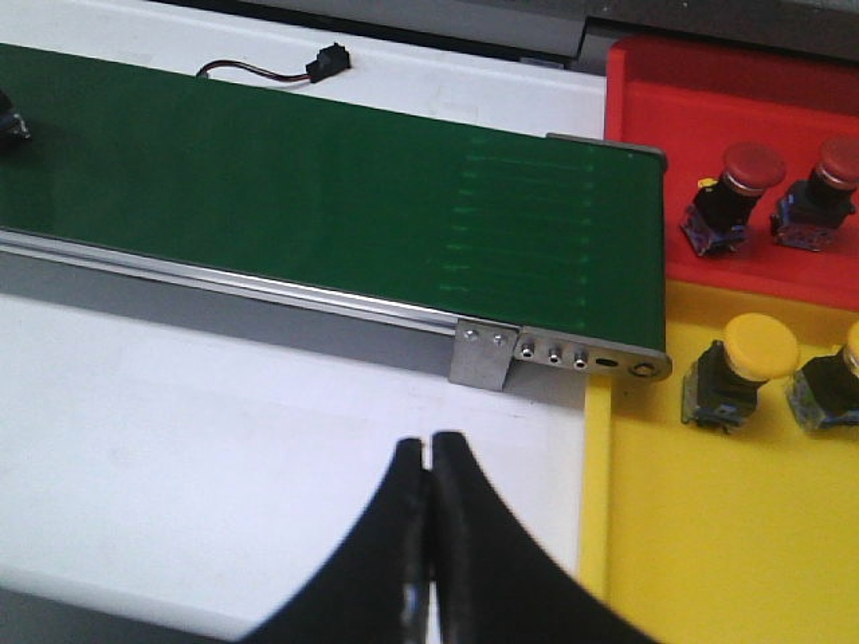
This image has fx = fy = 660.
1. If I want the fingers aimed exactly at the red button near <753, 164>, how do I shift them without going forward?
7.7 in right, 0.4 in up
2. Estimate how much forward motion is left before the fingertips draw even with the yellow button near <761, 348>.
roughly 8.3 in
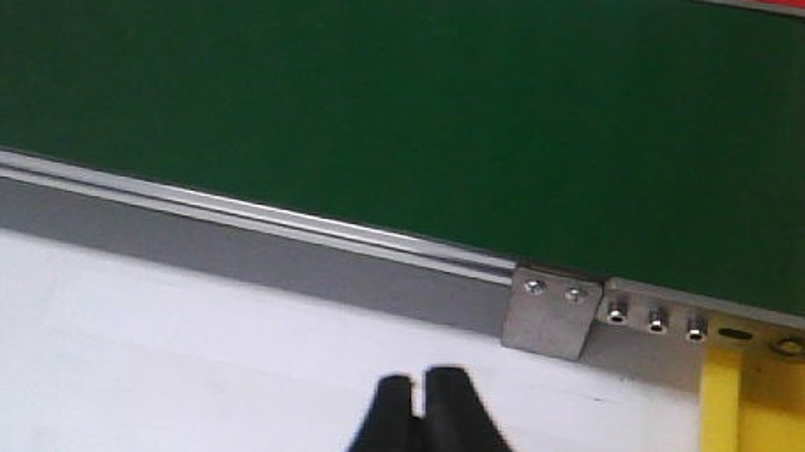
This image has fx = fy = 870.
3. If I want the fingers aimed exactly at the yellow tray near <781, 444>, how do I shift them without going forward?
5.6 in right, 5.6 in down
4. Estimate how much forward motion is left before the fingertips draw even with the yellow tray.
roughly 7.8 in
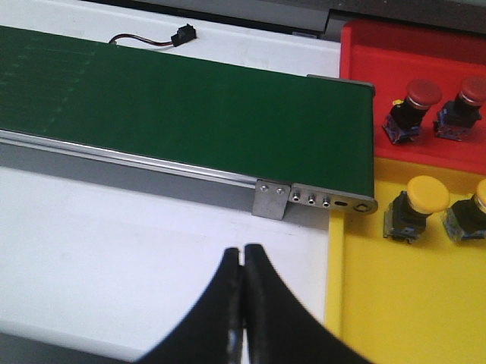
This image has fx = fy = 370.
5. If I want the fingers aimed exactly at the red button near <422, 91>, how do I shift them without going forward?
7.6 in right, 0.4 in up
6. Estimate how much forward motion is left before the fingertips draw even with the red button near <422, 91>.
roughly 12.6 in
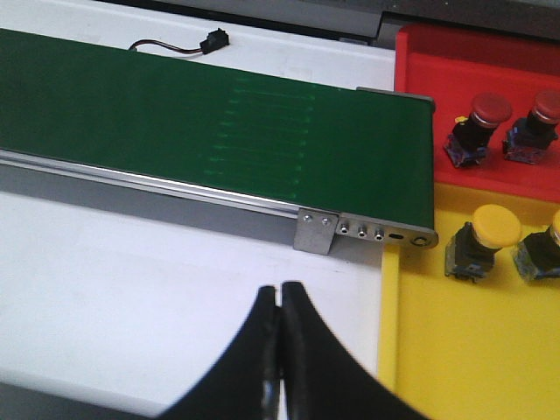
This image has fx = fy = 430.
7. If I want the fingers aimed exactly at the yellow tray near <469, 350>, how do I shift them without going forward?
6.0 in right, 6.7 in down
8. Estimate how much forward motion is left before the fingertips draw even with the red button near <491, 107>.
roughly 12.5 in
